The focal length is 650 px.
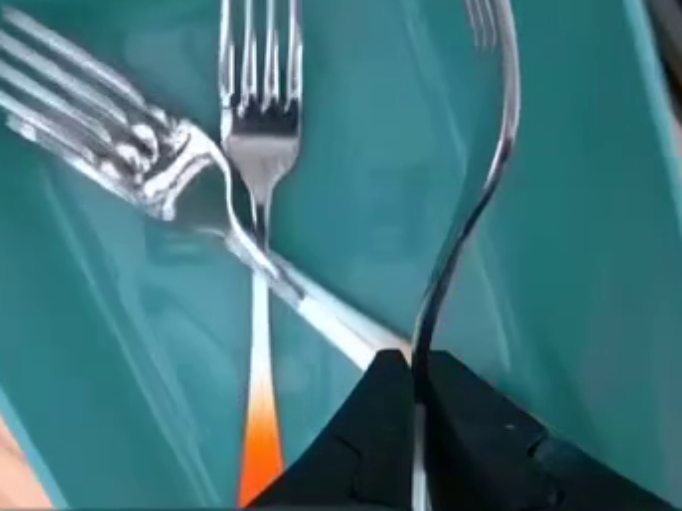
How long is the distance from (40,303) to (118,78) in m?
0.060

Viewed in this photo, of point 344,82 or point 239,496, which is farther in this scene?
point 239,496

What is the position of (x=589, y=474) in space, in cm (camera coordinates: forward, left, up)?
(6.5, -2.6, -2.2)

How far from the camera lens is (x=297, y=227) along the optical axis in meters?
0.187

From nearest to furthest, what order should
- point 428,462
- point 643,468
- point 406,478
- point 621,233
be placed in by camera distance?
point 406,478 < point 428,462 < point 621,233 < point 643,468

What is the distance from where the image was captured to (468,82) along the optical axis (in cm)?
17.8

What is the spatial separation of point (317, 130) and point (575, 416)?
11.5cm

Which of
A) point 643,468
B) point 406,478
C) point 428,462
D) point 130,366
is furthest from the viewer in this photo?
point 130,366

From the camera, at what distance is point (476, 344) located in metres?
0.201

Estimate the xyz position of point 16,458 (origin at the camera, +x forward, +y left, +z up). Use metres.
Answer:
(0.196, 0.098, -0.061)

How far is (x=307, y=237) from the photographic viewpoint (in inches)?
7.39

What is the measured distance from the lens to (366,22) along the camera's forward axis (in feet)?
0.572

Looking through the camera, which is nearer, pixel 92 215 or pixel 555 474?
pixel 555 474

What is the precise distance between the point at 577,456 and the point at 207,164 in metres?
0.132

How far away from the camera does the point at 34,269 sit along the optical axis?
0.164m

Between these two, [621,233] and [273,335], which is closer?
[621,233]

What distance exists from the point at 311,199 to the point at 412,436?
4.61 inches

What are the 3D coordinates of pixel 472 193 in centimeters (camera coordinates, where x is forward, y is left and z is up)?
(18.7, -3.8, 1.8)

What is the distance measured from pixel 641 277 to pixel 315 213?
89mm

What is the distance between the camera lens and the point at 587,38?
12.5cm

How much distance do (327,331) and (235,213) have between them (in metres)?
0.044

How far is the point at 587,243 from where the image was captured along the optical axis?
0.506ft

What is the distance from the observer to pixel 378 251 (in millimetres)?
191
